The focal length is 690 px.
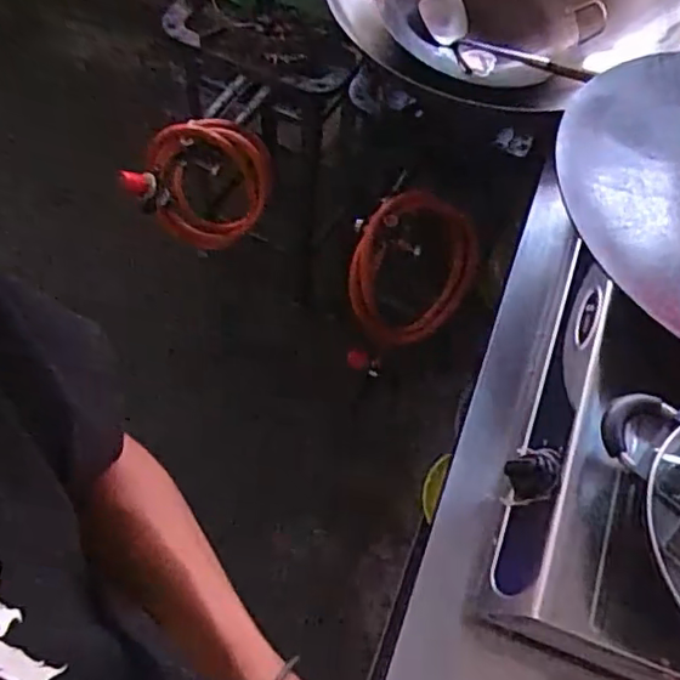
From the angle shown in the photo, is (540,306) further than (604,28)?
No

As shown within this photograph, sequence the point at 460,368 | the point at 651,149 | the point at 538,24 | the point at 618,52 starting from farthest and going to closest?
1. the point at 460,368
2. the point at 538,24
3. the point at 618,52
4. the point at 651,149

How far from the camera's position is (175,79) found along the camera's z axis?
7.633ft

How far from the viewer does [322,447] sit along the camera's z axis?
1.569 m

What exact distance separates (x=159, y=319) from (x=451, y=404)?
2.323 feet

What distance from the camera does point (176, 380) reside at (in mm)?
1614

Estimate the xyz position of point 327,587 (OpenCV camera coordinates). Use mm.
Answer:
(-28, 536, 1505)

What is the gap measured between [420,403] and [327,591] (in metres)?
0.455

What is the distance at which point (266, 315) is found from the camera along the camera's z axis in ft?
5.403

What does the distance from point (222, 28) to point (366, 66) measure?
31.0 centimetres

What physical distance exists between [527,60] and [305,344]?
0.762 meters

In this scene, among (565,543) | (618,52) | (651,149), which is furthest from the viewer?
(618,52)

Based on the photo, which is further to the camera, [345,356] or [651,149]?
[345,356]

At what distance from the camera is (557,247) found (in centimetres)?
97.7

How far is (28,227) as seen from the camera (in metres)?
2.119

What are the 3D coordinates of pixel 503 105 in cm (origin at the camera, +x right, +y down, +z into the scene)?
(24.2, -34.8, 102.6)

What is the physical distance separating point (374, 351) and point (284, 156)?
746 mm

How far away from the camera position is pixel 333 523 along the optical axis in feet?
5.072

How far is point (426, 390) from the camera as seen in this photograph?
1518 millimetres

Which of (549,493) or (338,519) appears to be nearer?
(549,493)

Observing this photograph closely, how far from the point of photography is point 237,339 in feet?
5.385

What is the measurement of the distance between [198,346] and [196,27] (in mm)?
690

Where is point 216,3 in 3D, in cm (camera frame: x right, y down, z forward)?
(-24.3, -66.5, 136.8)
